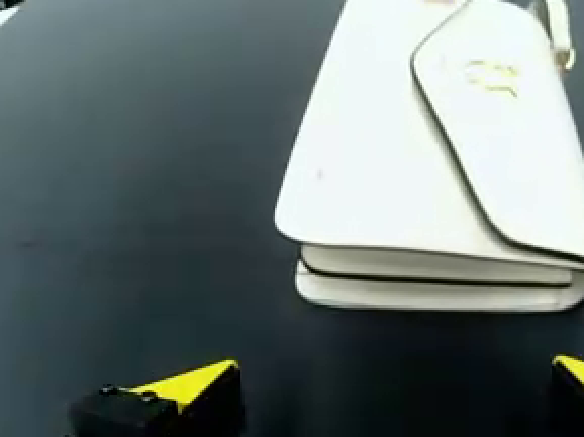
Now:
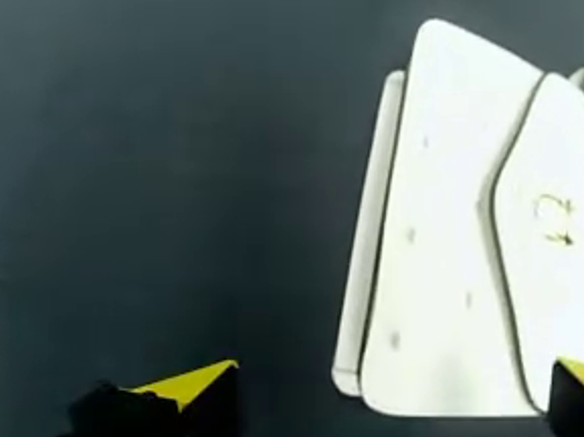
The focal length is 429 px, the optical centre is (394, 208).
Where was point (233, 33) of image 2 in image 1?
[226, 54]
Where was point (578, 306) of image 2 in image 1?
[542, 145]
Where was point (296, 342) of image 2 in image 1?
[259, 255]
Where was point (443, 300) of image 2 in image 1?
[367, 143]
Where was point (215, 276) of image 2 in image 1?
[193, 208]
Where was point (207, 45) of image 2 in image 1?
[205, 64]
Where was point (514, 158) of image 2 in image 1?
[438, 43]
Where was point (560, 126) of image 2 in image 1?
[492, 23]
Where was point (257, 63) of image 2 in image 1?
[244, 68]
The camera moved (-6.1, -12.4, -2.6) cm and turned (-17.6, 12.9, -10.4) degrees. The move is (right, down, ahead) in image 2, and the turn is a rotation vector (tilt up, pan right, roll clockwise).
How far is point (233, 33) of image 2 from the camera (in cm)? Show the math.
Same point in image 1: (226, 54)
Lens distortion: too large to triangulate
Depth by eye: about 25.3 cm
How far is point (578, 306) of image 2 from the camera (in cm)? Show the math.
Same point in image 1: (542, 145)
Lens distortion: too large to triangulate
Depth by eye: about 20.2 cm
